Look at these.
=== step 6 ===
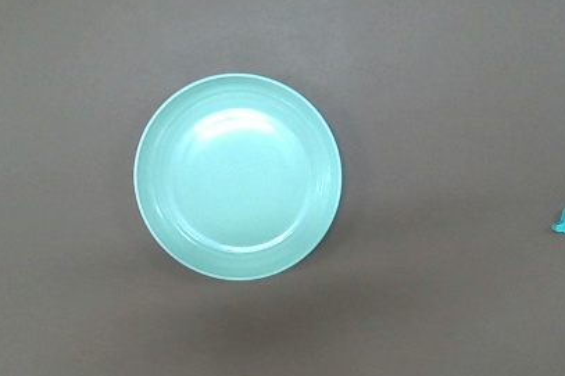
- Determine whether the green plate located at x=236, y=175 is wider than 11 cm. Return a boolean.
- true
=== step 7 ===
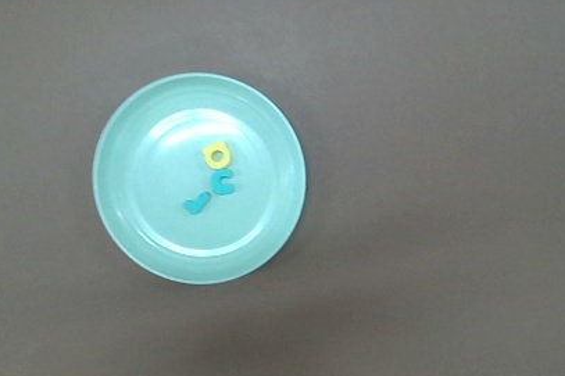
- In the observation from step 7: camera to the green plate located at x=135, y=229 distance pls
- 51.7 cm
